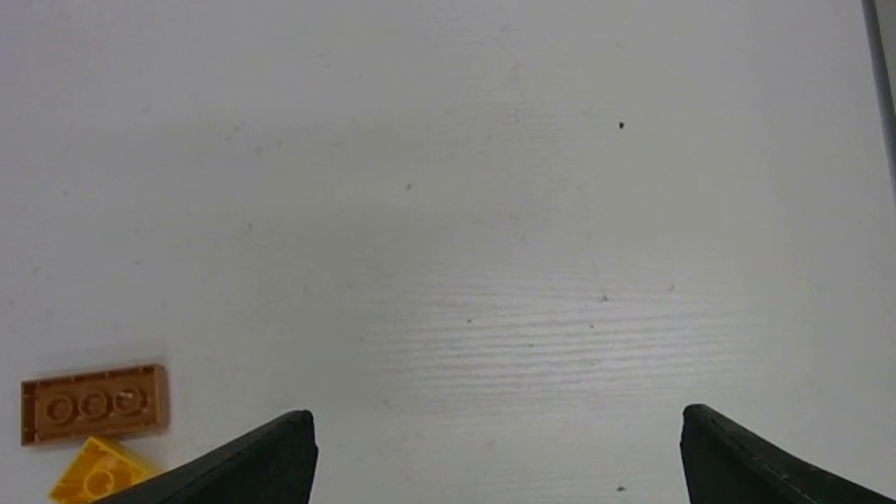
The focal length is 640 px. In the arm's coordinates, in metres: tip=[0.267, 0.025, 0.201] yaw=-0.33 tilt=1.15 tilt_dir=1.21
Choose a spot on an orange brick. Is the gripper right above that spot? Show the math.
Orange brick: pixel (99, 470)
Spot straight below the gripper: (489, 473)
Gap right in the image ≈ -0.179 m
Gap up in the image ≈ 0.001 m
Image right, in the arm's axes = (cos(yaw), sin(yaw)) = (cos(-0.33), sin(-0.33)) = (0.946, -0.324)
Image up, in the arm's axes = (-sin(yaw), cos(yaw)) = (0.324, 0.946)
Move = gap right × image right + gap up × image up = -0.179 × (0.946, -0.324) + 0.001 × (0.324, 0.946) = (-0.169, 0.059) m
New position = tip + move = (0.267, 0.025) + (-0.169, 0.059) = (0.098, 0.084) m
Length of the move = √((-0.169)² + 0.059²) = 0.179 m
Lined up (within 0.02 m)? 0.179 ≥ 0.02, so no
